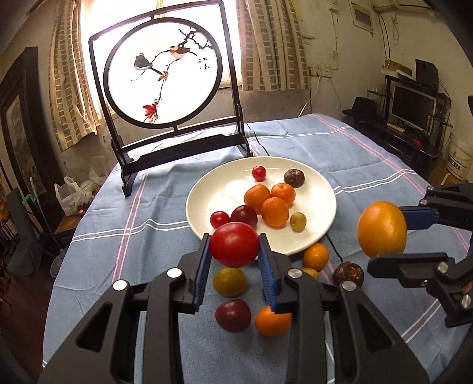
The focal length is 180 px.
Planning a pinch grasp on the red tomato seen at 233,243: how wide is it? 0.030m.
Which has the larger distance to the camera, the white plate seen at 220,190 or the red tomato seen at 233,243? The white plate.
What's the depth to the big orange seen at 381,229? 0.076m.
